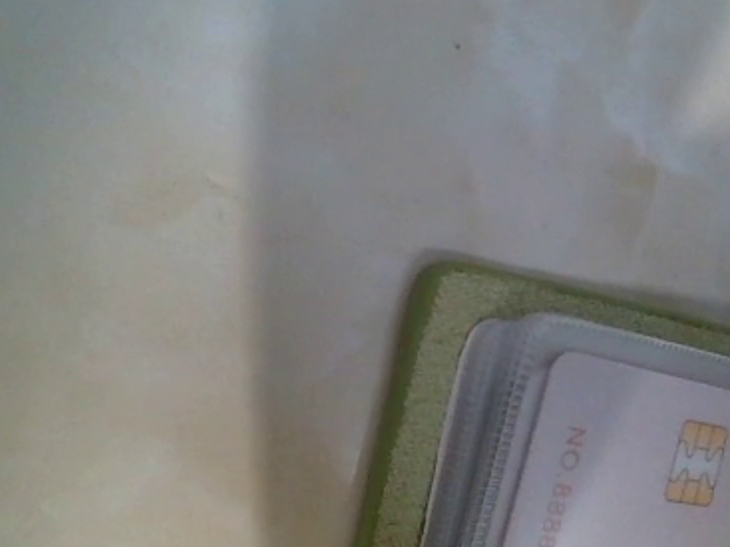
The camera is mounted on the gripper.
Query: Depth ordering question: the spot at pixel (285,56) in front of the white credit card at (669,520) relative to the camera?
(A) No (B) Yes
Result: B
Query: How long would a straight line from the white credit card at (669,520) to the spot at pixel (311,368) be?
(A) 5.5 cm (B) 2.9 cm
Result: A
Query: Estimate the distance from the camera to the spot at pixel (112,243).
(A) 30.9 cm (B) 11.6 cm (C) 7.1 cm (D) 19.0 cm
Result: C
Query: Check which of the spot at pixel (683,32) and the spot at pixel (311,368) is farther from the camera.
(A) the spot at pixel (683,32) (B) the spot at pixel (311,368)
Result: A
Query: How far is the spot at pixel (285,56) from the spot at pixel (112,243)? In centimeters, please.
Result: 2.4 cm
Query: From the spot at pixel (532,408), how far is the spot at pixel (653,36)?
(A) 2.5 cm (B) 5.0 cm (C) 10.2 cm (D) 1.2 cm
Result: B
